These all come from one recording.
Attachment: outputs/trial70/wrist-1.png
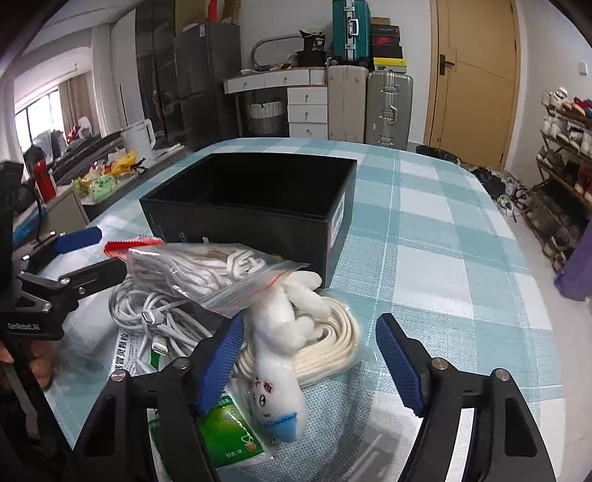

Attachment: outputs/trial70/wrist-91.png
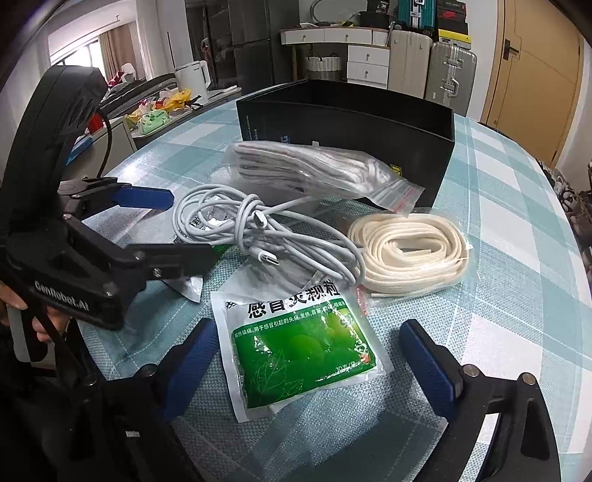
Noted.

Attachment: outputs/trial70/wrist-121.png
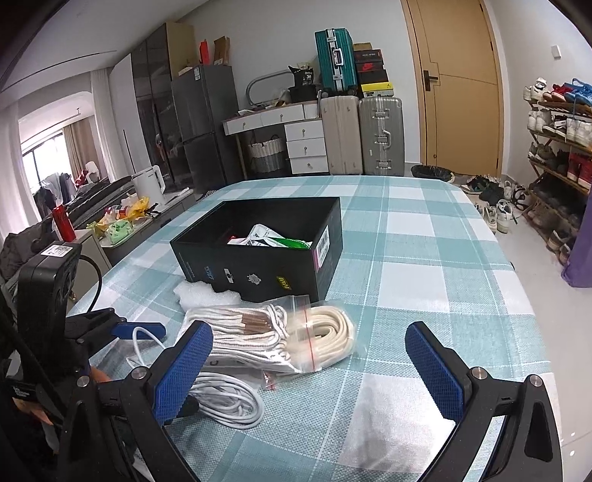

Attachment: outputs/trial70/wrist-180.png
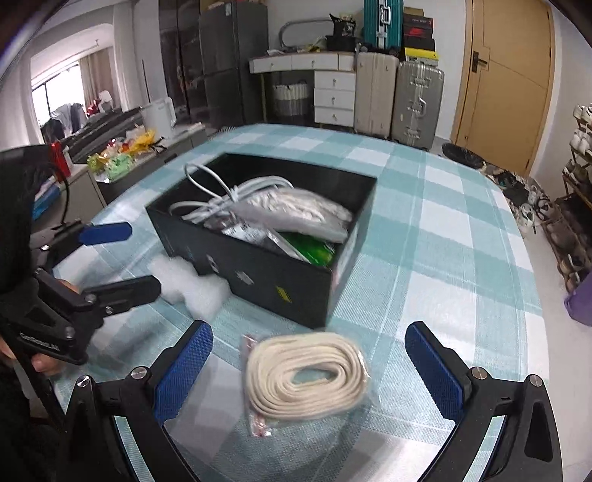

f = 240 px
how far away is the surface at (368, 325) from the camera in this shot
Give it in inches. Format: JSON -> {"result_in": 6.6}
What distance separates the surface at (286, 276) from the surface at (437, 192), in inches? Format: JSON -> {"result_in": 12.0}
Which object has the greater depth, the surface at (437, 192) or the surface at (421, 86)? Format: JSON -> {"result": "surface at (421, 86)"}
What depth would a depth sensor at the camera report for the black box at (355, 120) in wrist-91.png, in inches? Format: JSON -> {"result_in": 5.4}
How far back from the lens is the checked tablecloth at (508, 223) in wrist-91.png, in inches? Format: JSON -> {"result_in": 6.3}
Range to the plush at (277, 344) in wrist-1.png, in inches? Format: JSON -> {"result_in": 4.0}
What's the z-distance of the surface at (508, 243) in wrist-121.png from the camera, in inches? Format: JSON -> {"result_in": 34.5}
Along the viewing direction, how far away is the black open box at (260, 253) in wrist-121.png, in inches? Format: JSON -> {"result_in": 8.0}
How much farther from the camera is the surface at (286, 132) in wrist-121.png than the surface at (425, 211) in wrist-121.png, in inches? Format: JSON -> {"result_in": 60.3}
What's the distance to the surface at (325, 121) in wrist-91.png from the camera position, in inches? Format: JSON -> {"result_in": 5.9}
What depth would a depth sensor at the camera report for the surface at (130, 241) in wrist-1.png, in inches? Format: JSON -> {"result_in": 6.2}
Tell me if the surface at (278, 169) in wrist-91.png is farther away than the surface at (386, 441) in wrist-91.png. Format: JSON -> {"result": true}
